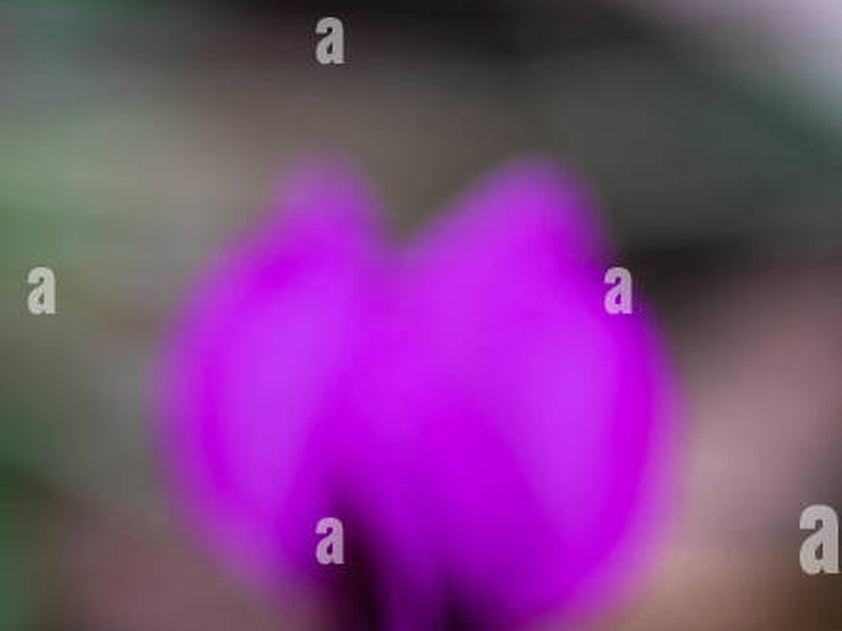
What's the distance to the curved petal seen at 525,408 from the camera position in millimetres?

150 mm

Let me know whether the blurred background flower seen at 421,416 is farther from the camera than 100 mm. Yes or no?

yes

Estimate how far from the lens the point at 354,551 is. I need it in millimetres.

154 mm

